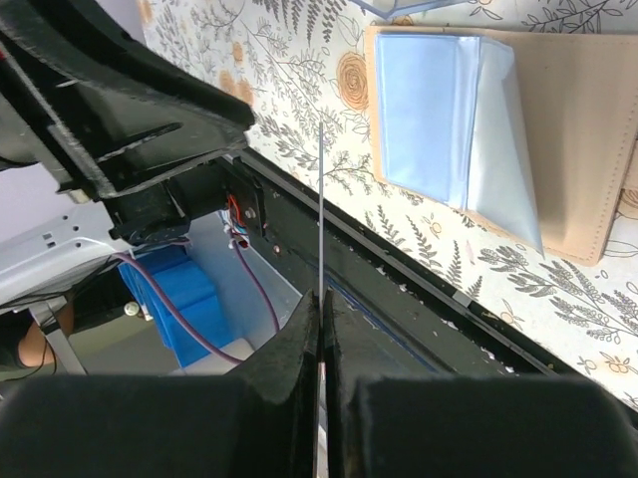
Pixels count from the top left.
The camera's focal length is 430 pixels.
<question>distance from camera to pixel [471, 101]?
1. 372 mm 2. 223 mm</question>
<answer>2</answer>
<question>Does pixel [290, 80] appear deeper in the image than pixel [388, 71]?
1. No 2. Yes</question>
<answer>2</answer>
<question>How far is pixel [13, 342] to pixel [289, 41]?
1. 821 mm 2. 1434 mm 3. 2505 mm 4. 470 mm</question>
<answer>1</answer>
<question>How far does the camera sit from pixel [140, 65]?
1. 229 mm 2. 71 mm 3. 127 mm</question>
<answer>1</answer>
<question>Work out how far pixel [13, 342] is from the camera's viewpoint.
1. 439 mm 2. 1555 mm 3. 233 mm 4. 826 mm</question>
<answer>4</answer>
<question>What's the camera depth reading for pixel [36, 268]?
1. 463 mm 2. 327 mm</question>
<answer>1</answer>
<question>I need to know if pixel [289, 41] is closer than 500 mm to the camera.
1. Yes 2. No</question>
<answer>1</answer>
